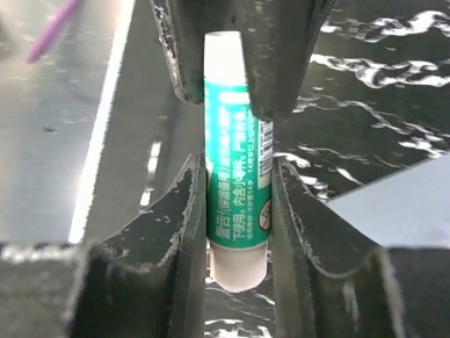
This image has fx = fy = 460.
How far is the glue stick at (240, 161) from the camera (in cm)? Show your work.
True size: about 1.9 cm
Endpoints: (205, 162), (271, 161)
Apparent size = sqrt((271 - 205)^2 + (162 - 161)^2) = 66 px
Depth = focal length * true size / apparent size = 460 * 1.9 / 66 = 13.2 cm
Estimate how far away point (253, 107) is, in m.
0.12
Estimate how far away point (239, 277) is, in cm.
13.2
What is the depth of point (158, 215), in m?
0.10
